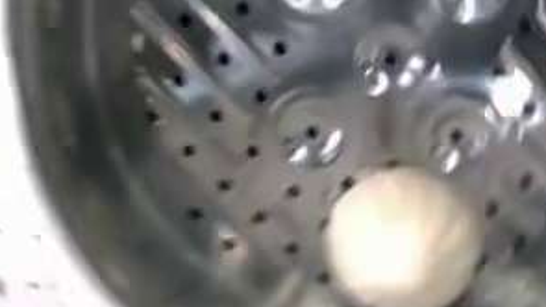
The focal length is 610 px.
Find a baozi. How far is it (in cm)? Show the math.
Location: (400, 239)
Edges: (352, 188), (454, 300)
Apparent span = sqrt((454 - 352)**2 + (300 - 188)**2) = 151 px
Physical span ~ 7.6 cm
Distance from the camera = focal length * physical span / apparent span = 610 * 7.6 / 151 = 30.7 cm
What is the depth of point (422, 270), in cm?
29.3
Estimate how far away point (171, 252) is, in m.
0.303
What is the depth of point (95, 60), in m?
0.272
